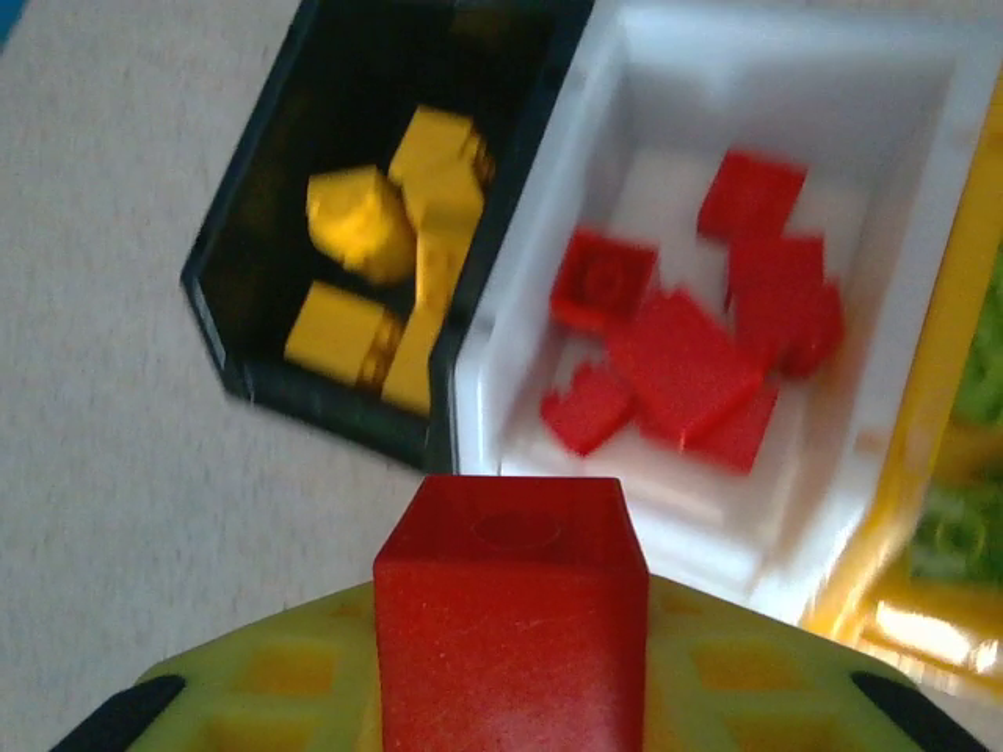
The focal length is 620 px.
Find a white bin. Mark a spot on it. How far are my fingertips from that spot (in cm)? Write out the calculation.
Where the fingertips would meet: pixel (513, 610), depth ≈ 9.3 cm
White bin: pixel (875, 102), depth ≈ 19.5 cm
Forward = object depth − fingertip depth = 19.5 − 9.3 = 10.2 cm
Right of the fingertips ≈ 11.8 cm
Down from the fingertips ≈ -12.5 cm
Distance = √(forward² + right² + down²) = √(10.2² + 11.8² + (-12.5)²) = 20.0 cm
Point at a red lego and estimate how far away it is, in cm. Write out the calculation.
Pixel: (510, 580)
Edges: (375, 614), (646, 614)
Size in the image = 646 − 375 = 271 px
Physical size ≈ 3.0 cm
Distance = focal length × physical size / size in the image = 620 × 3.0 / 271 = 6.9 cm
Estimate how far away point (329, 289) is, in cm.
26.8
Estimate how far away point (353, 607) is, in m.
0.079
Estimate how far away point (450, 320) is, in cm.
19.6
